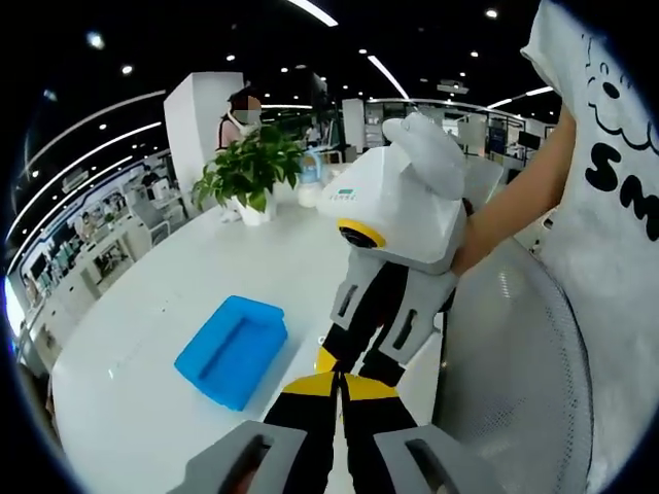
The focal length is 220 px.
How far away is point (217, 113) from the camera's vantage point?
204.3cm

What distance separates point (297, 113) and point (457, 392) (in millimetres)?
5900

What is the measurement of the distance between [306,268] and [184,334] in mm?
312

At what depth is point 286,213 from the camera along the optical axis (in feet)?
2.585

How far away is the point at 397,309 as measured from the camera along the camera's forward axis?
0.456 feet

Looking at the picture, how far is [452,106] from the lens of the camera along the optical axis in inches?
159.46

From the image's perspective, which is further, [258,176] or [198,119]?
[198,119]

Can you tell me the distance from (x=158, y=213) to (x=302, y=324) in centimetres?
244.9

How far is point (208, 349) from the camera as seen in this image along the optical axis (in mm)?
292

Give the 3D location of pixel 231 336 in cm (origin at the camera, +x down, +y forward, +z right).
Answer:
(12.3, 33.4, -19.4)

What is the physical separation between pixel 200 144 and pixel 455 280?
3.105m

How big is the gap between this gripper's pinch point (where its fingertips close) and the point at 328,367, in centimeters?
4.8

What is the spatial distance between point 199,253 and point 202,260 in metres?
0.068

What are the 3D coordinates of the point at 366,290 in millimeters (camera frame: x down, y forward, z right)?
(18, 158, 18)

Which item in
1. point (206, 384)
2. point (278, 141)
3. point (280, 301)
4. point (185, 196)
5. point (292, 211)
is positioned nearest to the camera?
point (206, 384)

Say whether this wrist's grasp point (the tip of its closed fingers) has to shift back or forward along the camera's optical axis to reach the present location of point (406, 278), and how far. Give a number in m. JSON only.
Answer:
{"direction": "forward", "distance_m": 0.028}

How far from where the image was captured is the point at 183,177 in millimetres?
2423

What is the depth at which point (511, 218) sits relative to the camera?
0.459 ft

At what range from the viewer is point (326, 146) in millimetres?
1684

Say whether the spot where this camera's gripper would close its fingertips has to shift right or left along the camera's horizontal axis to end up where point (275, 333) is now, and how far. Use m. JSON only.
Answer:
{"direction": "left", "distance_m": 0.101}

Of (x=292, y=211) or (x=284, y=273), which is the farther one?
(x=292, y=211)

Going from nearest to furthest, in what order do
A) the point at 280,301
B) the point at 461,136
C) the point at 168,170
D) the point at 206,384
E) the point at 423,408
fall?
the point at 423,408 < the point at 206,384 < the point at 280,301 < the point at 168,170 < the point at 461,136

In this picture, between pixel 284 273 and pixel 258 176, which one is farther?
pixel 258 176

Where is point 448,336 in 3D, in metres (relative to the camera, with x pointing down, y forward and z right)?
(0.109, 0.297, 0.167)

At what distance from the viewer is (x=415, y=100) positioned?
14.020 feet

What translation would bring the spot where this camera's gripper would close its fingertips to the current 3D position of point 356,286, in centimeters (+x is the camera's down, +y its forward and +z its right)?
(-4.3, 5.1, 0.9)

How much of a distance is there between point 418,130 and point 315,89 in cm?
195.4
